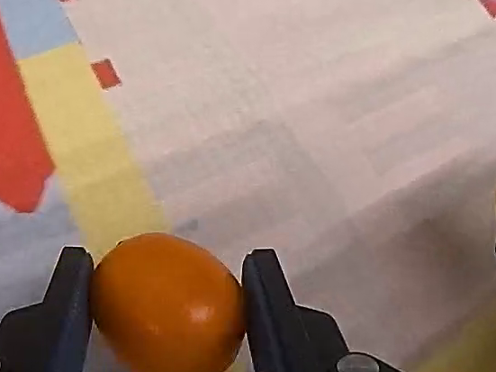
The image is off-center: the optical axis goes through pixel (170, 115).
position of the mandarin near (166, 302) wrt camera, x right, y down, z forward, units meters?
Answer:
(0.000, 0.035, 0.105)
